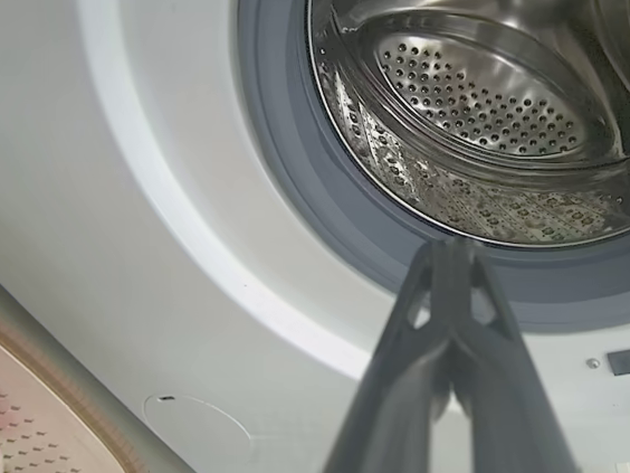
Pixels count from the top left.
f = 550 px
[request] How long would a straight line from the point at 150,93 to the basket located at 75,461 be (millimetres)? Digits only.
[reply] 266
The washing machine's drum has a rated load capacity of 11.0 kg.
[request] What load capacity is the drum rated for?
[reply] The drum is rated for 11.0 kg.
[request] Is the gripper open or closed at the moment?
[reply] It looks closed
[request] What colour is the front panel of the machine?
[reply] White or pale grey
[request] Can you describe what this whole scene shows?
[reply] The view looks at the front of a pale washing machine with its round opening uncovered, showing a shiny metal drum inside. A grey gripper reaches in from the bottom of the picture. Part of a pinkish object with small holes sits in the lower left corner.
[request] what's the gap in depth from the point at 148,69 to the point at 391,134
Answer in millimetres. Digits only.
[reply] 344
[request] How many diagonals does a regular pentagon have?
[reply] A regular pentagon has five diagonals.
